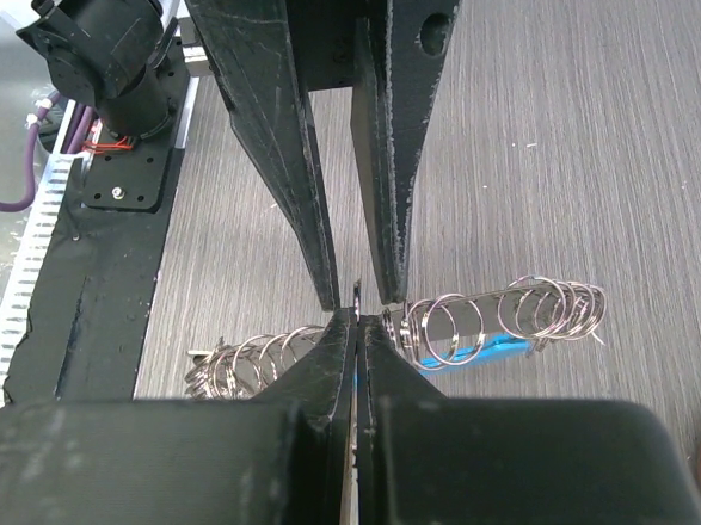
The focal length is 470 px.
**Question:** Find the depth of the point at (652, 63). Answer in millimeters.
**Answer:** It's about 472 millimeters away.

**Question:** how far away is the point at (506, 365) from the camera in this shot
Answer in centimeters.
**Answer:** I'd say 37.2 centimeters.

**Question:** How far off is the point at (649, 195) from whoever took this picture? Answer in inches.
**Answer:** 16.6 inches, roughly.

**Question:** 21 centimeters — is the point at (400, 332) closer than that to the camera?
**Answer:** yes

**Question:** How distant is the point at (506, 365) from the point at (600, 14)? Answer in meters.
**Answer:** Roughly 0.400 meters in a straight line.

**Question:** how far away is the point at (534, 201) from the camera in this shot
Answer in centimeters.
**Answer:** Somewhere near 42.2 centimeters.

